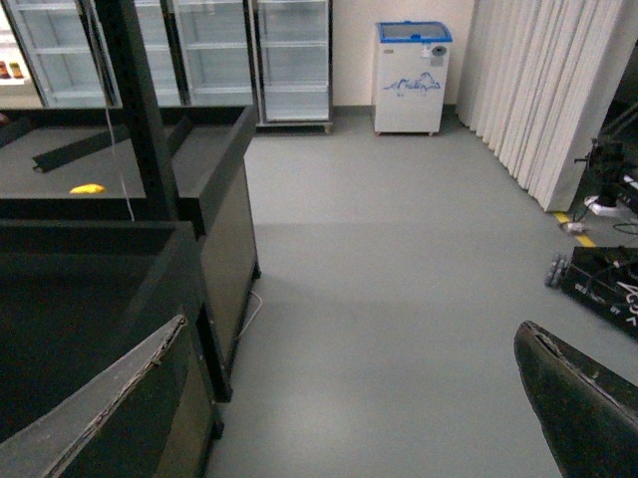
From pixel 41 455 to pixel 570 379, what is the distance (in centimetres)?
9.5

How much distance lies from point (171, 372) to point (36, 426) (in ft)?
0.089

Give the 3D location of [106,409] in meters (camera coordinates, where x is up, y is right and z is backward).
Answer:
(-0.029, -0.037, -0.068)

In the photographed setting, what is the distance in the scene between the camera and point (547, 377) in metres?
0.086

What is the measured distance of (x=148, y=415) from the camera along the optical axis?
0.079 metres

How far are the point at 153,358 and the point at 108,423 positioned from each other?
15mm

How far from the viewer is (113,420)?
0.069 meters

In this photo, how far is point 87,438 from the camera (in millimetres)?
63

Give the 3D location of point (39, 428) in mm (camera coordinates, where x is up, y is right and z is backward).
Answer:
(-30, -46, -64)

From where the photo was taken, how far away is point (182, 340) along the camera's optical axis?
0.310 ft

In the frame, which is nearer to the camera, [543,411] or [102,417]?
[102,417]

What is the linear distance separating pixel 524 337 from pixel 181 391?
0.275ft

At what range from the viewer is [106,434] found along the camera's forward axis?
67mm

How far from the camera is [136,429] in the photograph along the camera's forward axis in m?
0.076

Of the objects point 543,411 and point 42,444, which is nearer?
point 42,444

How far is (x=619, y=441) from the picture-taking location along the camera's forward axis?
2.72 inches
